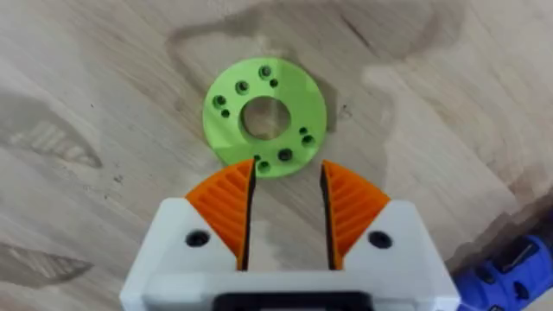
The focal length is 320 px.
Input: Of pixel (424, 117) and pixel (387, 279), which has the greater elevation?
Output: pixel (387, 279)
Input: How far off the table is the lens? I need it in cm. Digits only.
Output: 24
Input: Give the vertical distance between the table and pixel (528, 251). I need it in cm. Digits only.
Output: 3
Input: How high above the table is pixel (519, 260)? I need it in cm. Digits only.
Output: 3
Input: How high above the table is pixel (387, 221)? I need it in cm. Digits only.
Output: 13
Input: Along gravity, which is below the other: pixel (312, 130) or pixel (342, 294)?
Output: pixel (312, 130)
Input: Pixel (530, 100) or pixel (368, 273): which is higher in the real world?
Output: pixel (368, 273)
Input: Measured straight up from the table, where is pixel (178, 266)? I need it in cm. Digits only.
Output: 16
